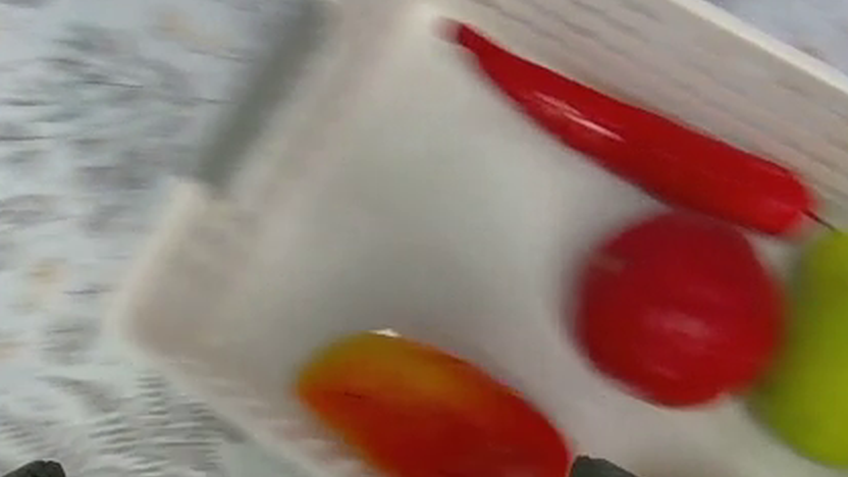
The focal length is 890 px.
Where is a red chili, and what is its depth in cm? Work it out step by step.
Location: (651, 149)
Endpoints: (484, 77), (806, 220)
Apparent span = sqrt((806 - 484)^2 + (220 - 77)^2) = 352 px
True span: about 13.9 cm
Distance from the camera = focal length * true span / apparent span = 890 * 13.9 / 352 = 35.1 cm
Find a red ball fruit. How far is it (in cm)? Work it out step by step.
Location: (675, 304)
Endpoints: (619, 235), (734, 391)
Apparent span = sqrt((734 - 619)^2 + (391 - 235)^2) = 194 px
True span: about 6.9 cm
Distance from the camera = focal length * true span / apparent span = 890 * 6.9 / 194 = 31.7 cm
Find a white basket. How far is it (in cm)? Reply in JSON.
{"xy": [302, 137], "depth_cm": 37.7}
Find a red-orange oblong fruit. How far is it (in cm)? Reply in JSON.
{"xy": [437, 425], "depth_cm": 33.3}
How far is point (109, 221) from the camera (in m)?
0.41
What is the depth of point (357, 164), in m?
0.39
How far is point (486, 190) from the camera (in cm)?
38.3
